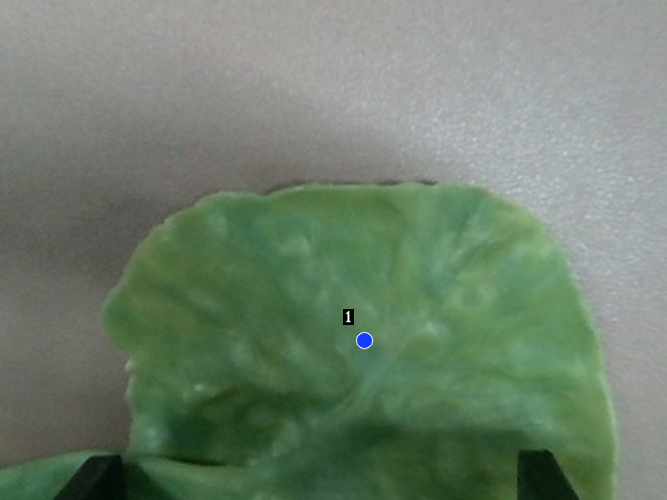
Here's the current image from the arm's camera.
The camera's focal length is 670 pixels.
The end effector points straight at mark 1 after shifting 1.0 cm right and 3.5 cm up.
